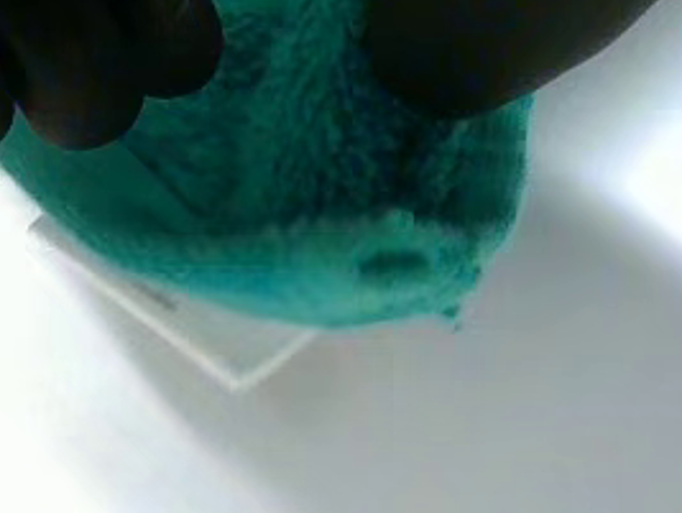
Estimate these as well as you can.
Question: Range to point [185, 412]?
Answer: 218 mm

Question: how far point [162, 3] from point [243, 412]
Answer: 107 mm

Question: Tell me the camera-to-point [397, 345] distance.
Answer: 199 mm

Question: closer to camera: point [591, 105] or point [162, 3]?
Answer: point [162, 3]

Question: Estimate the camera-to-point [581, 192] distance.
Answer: 194 mm

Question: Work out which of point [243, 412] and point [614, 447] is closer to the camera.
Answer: point [614, 447]

